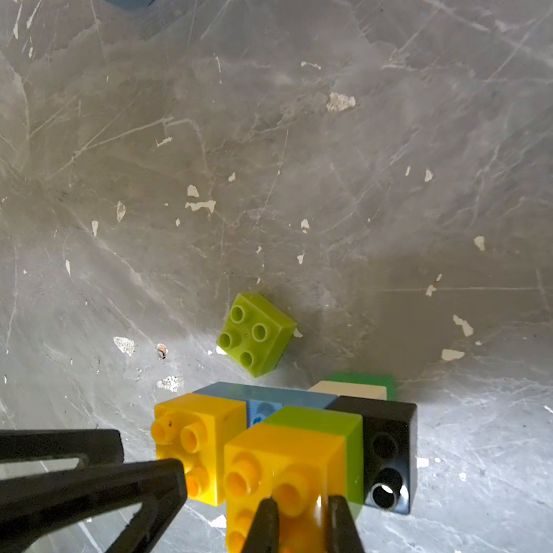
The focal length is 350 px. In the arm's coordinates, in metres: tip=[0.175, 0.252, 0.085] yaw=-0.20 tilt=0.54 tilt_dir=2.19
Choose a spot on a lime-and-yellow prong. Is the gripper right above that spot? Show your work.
Lime-and-yellow prong: pixel (288, 478)
Spot straight below the gripper: (300, 515)
Offset right in the image ~ 0.002 m
Offset up in the image ~ 0.016 m
Image right, in the arm's axes = (cos(yaw), sin(yaw)) = (cos(-0.20), sin(-0.20)) = (0.980, -0.199)
Image up, in the arm's axes = (-sin(yaw), cos(yaw)) = (0.199, 0.980)
Move = offset right * image right + offset up * image up = 0.002 * (0.980, -0.199) + 0.016 * (0.199, 0.980) = (0.005, 0.015) m
Target = tip + move = (0.175, 0.252) + (0.005, 0.015) = (0.180, 0.267) m
Distance to move = sqrt(0.005**2 + 0.015**2) = 0.016 m
Lined up (within 0.02 m)? 0.016 < 0.02, so yes
